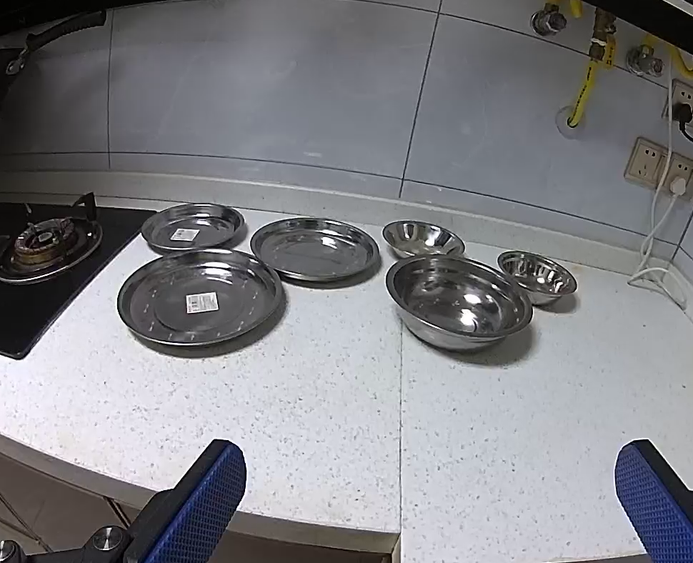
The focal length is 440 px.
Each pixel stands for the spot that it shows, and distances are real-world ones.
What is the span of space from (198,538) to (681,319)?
0.818m

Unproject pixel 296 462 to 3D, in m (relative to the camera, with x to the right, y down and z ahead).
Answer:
(-0.045, 0.145, 0.335)

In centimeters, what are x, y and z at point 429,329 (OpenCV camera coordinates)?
(8.8, 5.1, 46.0)

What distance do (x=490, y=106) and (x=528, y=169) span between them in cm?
12.8

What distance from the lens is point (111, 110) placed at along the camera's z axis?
2.283 ft

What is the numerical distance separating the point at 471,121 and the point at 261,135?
0.341 m

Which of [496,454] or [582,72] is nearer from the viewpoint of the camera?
[496,454]

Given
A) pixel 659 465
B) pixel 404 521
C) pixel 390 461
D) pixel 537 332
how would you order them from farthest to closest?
pixel 537 332, pixel 390 461, pixel 404 521, pixel 659 465

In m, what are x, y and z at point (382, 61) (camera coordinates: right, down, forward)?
(0.043, -0.341, 0.617)

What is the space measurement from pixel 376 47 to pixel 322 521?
0.625m

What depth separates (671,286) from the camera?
67.4cm

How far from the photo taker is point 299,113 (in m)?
0.677

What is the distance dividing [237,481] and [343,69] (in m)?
0.651

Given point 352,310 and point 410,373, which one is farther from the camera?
point 352,310

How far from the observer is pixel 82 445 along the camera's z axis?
0.316 m

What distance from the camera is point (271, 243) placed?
0.638 meters

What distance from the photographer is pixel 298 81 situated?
2.126ft

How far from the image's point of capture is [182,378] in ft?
1.322

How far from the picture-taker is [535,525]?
0.952 feet

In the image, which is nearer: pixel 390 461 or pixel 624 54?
pixel 390 461

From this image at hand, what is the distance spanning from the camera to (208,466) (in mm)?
96

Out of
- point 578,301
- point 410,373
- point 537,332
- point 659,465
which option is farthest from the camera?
point 578,301

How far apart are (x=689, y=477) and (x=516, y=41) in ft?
2.108
